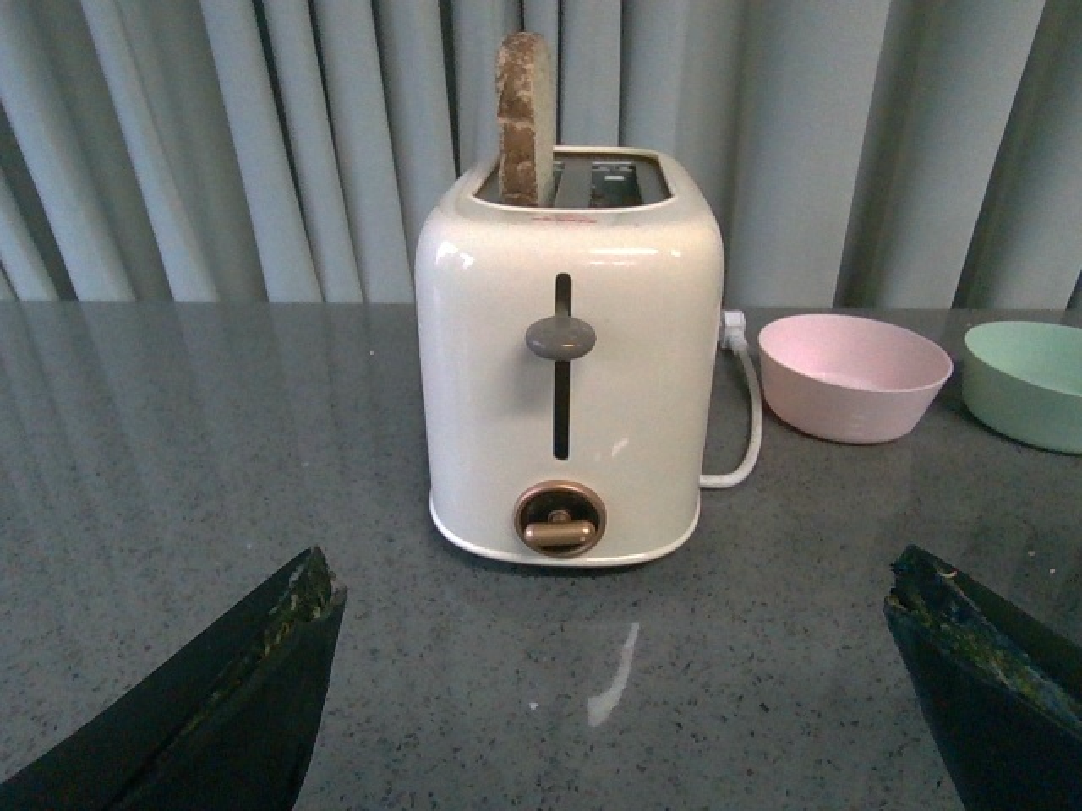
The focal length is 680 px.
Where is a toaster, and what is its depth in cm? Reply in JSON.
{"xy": [568, 316], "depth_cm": 24.1}
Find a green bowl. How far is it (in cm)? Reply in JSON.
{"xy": [1038, 418], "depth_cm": 39.7}
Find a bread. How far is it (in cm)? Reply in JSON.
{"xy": [524, 66], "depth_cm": 29.0}
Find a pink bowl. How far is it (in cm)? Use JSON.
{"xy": [851, 370], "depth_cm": 48.2}
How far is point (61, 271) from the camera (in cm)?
63.7
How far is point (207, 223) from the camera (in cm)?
61.1
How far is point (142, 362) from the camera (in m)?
0.52
